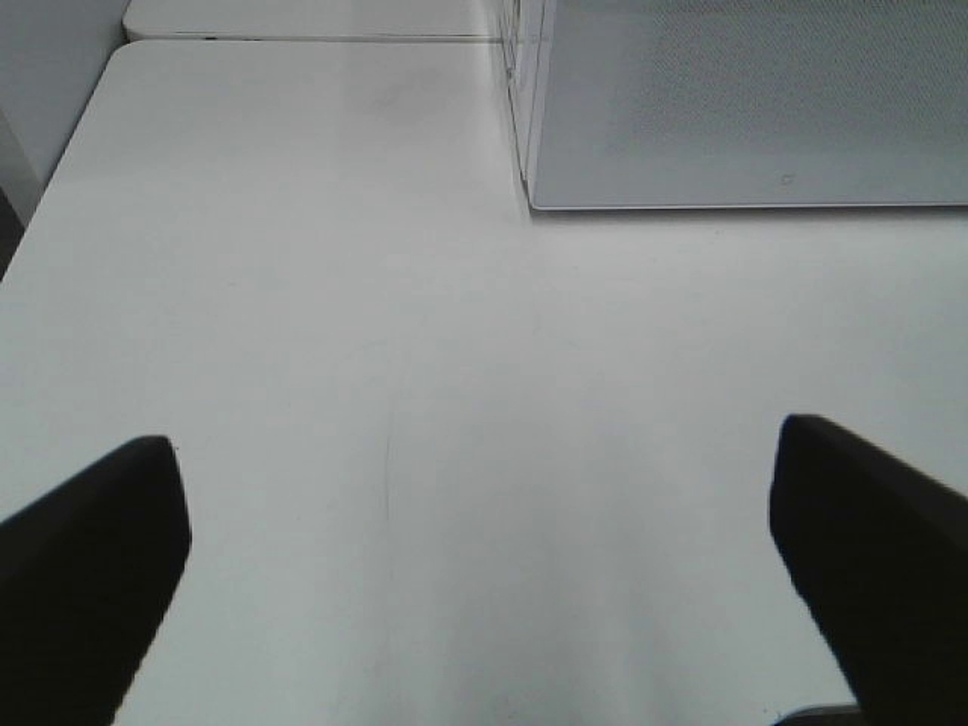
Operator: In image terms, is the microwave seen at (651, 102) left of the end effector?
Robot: no
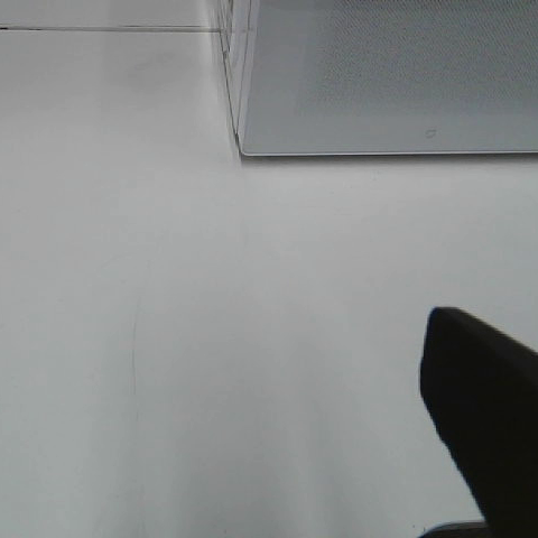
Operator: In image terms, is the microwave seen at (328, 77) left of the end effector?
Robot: no
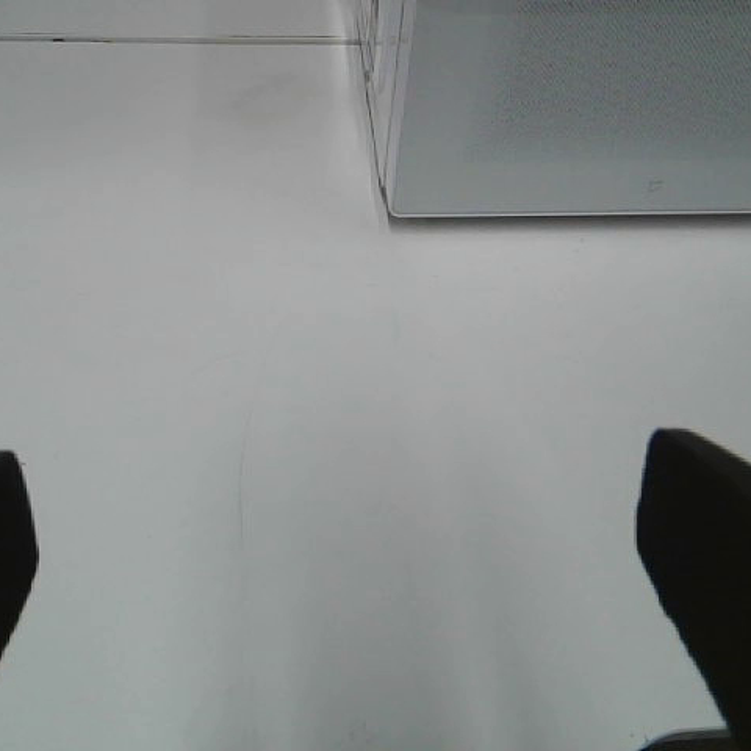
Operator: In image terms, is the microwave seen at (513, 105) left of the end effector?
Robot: no
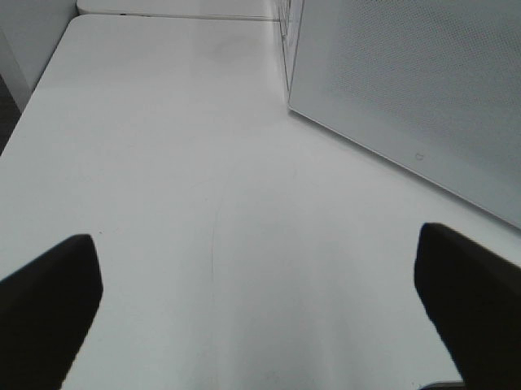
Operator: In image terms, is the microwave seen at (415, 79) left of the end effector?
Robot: no
